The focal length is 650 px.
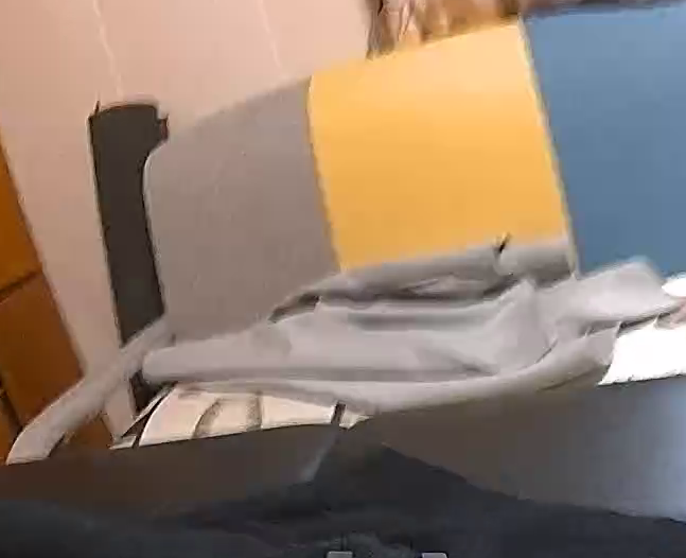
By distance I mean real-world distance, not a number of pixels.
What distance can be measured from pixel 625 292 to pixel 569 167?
0.255 meters

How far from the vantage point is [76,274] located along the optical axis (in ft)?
5.257

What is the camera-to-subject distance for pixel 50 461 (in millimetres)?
694

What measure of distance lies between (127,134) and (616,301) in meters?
1.023

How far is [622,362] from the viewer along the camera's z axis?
693 mm

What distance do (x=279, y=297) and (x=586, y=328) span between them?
559 mm

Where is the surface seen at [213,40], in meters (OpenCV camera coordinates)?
(-0.281, -0.525, 1.345)

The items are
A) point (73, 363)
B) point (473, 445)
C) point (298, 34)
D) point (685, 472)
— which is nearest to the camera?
point (685, 472)

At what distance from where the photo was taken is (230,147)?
116.8 centimetres

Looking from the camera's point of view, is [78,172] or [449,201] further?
[78,172]

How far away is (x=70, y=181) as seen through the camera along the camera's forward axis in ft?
5.020

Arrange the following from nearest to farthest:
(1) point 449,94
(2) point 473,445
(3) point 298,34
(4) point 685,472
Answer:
1. (4) point 685,472
2. (2) point 473,445
3. (1) point 449,94
4. (3) point 298,34

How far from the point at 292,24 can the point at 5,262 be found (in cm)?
88.2

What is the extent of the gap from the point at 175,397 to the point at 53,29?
1.024m

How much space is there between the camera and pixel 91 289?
1.603 meters

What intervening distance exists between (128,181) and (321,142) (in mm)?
459

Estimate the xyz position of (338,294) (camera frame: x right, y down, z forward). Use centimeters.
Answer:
(-0.7, 2.4, 101.0)

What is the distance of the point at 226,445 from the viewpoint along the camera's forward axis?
597mm

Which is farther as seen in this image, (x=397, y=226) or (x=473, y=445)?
(x=397, y=226)

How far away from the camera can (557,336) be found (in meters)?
0.757

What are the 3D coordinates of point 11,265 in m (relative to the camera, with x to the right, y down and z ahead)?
(-0.826, -0.061, 1.489)

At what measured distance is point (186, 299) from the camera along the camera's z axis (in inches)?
47.84
